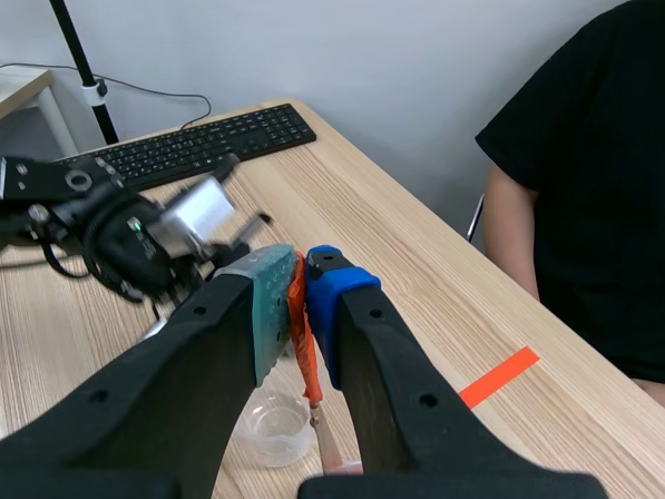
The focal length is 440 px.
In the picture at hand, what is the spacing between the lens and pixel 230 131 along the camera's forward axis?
0.770 meters

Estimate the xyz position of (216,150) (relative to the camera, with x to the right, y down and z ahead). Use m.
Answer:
(-0.193, -0.164, 0.732)

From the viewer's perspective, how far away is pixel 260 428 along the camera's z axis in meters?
0.428

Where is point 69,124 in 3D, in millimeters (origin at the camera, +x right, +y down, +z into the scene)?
(-618, -295, 1031)

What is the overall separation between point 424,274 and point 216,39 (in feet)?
2.002

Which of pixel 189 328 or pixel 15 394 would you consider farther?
pixel 15 394

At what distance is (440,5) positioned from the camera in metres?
0.730

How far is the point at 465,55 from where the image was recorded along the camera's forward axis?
779 mm

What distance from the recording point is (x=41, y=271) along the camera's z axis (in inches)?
22.17

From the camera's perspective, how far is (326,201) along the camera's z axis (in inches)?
26.38

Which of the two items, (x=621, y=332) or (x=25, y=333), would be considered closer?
(x=25, y=333)

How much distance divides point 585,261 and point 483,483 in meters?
0.671

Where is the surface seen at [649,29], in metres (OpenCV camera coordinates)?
(0.393, -0.273, 0.525)

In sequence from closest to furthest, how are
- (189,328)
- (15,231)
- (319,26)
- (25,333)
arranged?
(189,328)
(15,231)
(25,333)
(319,26)

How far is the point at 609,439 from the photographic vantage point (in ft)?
1.382

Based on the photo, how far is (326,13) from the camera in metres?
0.769

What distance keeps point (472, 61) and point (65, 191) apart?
2.348 ft

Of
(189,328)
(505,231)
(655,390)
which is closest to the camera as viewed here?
(189,328)

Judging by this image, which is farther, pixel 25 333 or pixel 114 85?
pixel 114 85

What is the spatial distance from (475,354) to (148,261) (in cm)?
35.8

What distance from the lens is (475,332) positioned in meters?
0.508

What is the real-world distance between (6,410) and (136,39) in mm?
708

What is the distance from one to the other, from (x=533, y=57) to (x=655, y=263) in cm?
42.1
